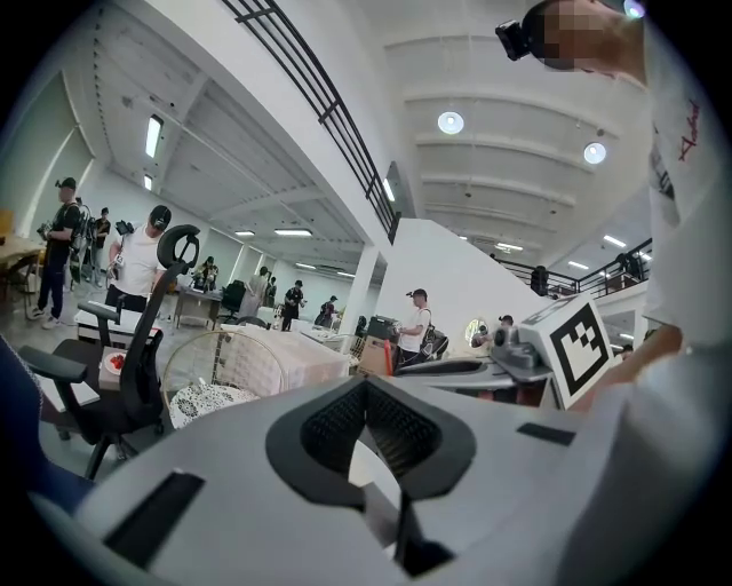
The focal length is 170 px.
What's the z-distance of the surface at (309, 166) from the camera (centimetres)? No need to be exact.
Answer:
154 centimetres
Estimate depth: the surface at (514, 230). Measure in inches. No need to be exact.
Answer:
214 inches
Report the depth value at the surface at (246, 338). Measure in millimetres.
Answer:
966 millimetres
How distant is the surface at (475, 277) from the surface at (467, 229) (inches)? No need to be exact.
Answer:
180 inches
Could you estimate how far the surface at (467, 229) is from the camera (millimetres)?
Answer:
6533 millimetres
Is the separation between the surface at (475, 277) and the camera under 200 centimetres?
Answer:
No
